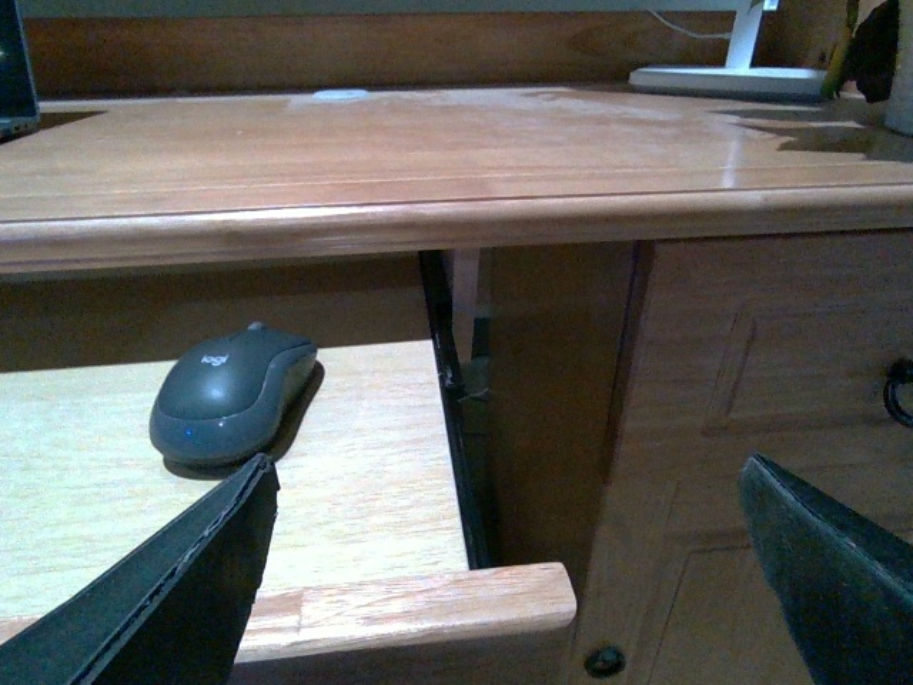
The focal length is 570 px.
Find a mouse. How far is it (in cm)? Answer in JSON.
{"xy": [223, 400], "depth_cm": 22.5}
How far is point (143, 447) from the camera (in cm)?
24.8
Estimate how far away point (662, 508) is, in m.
0.453
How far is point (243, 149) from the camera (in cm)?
41.3
